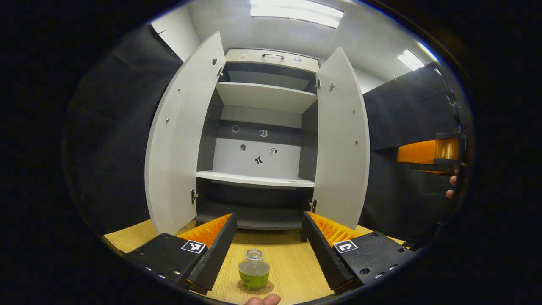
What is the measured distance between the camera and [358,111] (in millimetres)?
276

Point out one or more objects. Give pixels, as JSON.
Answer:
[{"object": "round coaster", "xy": [267, 289]}]

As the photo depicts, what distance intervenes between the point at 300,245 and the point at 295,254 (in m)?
0.071

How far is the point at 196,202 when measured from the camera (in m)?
0.416

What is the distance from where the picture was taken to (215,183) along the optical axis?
2.138 ft

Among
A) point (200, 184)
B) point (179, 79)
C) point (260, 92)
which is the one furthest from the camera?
point (260, 92)

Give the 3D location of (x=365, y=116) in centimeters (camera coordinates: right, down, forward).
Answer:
(22.9, -10.4, 25.8)

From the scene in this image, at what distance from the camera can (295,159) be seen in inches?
28.94

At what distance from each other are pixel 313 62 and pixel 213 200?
3.218 feet

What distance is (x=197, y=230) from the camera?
9.1cm

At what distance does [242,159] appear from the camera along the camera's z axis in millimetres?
699

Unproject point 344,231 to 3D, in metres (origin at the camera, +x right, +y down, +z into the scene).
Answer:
(0.064, 0.076, 0.086)

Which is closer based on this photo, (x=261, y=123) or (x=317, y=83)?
(x=317, y=83)

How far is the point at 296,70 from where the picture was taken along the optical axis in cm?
53.4

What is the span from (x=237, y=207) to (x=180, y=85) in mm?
607

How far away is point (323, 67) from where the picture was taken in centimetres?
44.1

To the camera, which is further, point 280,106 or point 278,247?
point 280,106

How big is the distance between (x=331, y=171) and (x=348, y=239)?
1.088 feet
